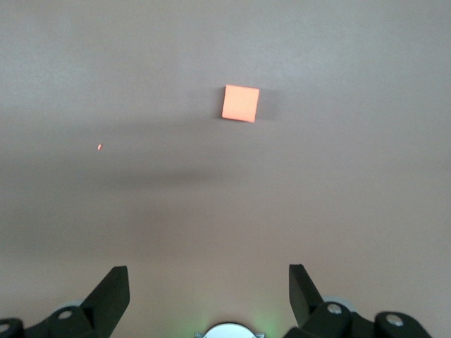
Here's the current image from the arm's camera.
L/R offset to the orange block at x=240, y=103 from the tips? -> Right: 39 millimeters
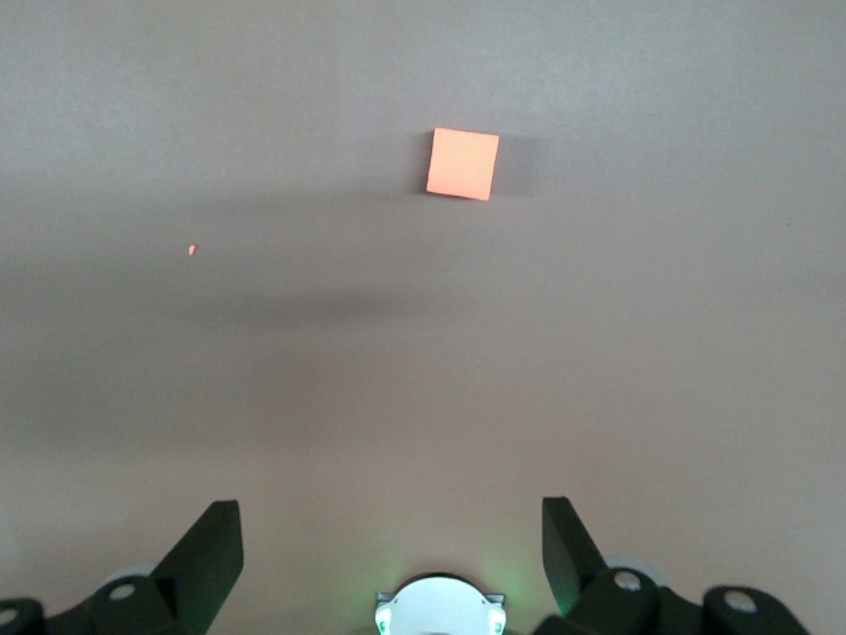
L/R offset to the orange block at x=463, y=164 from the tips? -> Right: 49 millimeters
